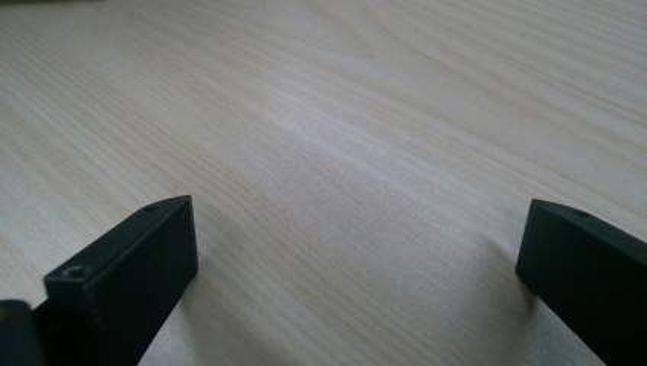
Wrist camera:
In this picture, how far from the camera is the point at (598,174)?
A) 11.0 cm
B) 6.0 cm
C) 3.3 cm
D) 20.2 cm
A
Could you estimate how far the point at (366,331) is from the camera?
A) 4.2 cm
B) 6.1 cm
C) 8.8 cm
C
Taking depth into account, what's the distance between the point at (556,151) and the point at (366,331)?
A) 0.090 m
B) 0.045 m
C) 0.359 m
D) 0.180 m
A
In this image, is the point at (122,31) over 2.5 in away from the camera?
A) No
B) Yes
B
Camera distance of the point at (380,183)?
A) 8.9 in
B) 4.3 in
B
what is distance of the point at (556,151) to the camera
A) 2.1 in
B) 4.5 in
B
